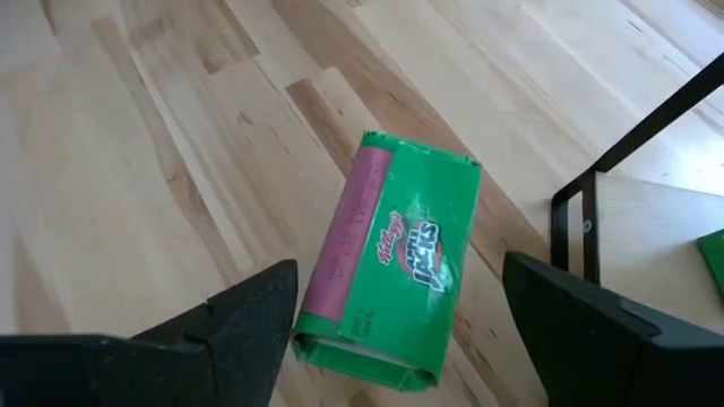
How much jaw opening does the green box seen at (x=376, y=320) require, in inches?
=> Around 1.6 inches
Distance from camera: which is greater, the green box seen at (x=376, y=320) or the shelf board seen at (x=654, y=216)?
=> The shelf board
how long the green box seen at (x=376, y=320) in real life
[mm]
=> Around 72 millimeters
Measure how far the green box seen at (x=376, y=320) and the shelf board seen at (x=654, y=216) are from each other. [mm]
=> Around 189 millimeters
